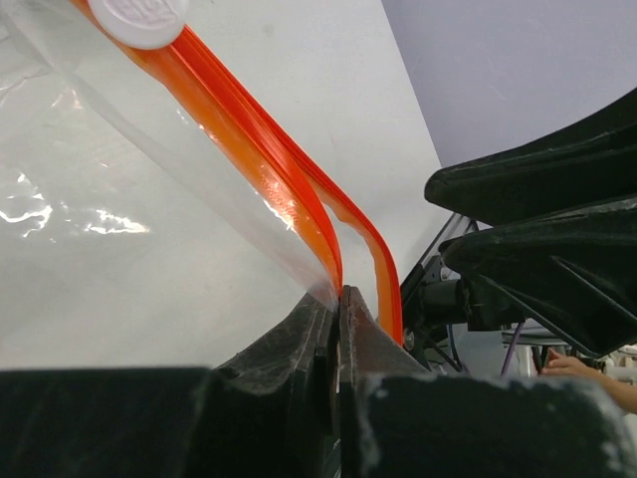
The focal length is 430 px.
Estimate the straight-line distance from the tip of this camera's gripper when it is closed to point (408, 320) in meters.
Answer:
0.449

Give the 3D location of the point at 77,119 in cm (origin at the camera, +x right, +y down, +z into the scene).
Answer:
(-16.0, -8.0, 30.0)

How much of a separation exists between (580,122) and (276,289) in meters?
0.295

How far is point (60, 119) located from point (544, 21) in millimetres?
682

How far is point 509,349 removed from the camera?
0.847m

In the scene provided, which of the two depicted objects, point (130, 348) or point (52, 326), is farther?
point (130, 348)

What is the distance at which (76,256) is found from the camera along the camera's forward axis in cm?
28.2

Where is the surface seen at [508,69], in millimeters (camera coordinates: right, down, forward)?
(318, -285, 700)

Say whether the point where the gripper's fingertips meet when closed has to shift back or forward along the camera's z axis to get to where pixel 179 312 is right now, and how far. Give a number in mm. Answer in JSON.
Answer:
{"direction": "forward", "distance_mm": 180}

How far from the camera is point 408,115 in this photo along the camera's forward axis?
70.5 centimetres

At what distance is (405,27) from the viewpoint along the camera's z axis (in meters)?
0.744

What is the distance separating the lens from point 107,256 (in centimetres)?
29.7

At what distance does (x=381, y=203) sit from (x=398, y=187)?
0.207ft

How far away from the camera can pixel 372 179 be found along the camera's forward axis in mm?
580

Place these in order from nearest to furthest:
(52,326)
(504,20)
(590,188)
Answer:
1. (590,188)
2. (52,326)
3. (504,20)

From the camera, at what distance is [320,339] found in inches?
3.87

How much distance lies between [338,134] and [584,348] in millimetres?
419

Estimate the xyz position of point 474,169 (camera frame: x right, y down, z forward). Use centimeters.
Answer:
(6.4, -2.8, 17.2)

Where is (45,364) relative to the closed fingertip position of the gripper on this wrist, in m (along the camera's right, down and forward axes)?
(-0.164, 0.054, 0.109)

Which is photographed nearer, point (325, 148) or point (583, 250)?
point (583, 250)

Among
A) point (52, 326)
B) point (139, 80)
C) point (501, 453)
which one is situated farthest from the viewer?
point (139, 80)

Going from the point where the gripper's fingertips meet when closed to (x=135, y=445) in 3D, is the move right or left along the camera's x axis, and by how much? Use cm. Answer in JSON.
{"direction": "left", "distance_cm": 2.0}

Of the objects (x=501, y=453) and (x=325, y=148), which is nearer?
(x=501, y=453)

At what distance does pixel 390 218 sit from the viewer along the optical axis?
23.59 inches

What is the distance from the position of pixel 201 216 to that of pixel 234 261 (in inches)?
1.85

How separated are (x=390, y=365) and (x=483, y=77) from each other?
0.764 m

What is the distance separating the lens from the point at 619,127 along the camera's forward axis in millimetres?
161
